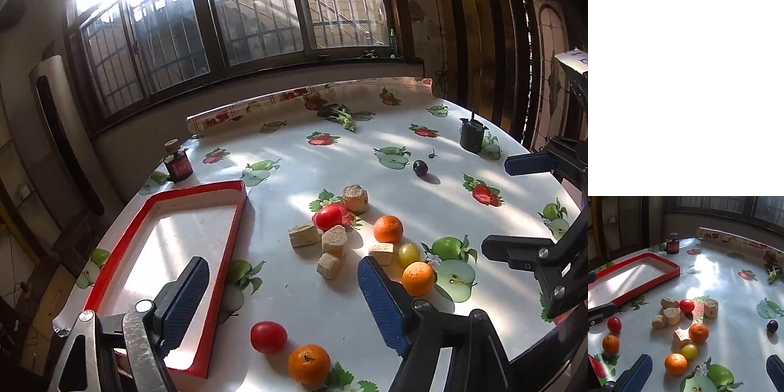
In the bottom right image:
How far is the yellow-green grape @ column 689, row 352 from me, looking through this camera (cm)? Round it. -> 21 cm.
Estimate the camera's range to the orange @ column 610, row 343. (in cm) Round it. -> 21 cm.
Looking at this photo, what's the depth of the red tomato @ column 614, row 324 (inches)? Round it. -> 10 in.
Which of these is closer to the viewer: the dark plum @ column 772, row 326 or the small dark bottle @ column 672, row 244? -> The dark plum.
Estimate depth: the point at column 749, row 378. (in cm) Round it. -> 18 cm.
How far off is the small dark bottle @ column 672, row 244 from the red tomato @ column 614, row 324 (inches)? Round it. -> 17 in.
